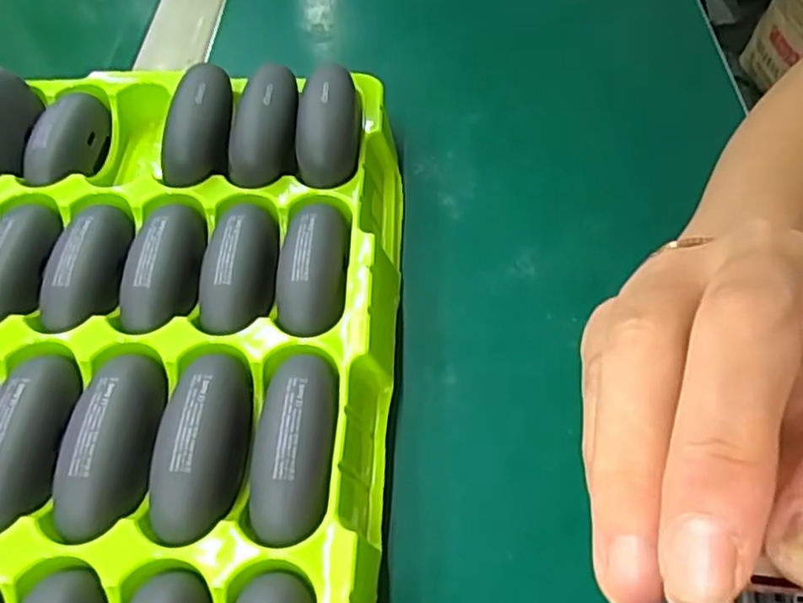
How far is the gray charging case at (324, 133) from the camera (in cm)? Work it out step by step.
Opposite edges: (332, 63), (323, 188)
Real span ≈ 5.6 cm
Apparent span = √((332 - 323)² + (188 - 63)²) = 125 px
Focal length ≈ 670 px
Depth = focal length · real span / apparent span = 670 · 5.6 / 125 = 30.0 cm
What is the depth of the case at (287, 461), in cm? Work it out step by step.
Opposite edges: (302, 353), (282, 546)
Real span ≈ 6.5 cm
Apparent span = √((302 - 282)² + (546 - 353)²) = 194 px
Depth = focal length · real span / apparent span = 670 · 6.5 / 194 = 22.4 cm
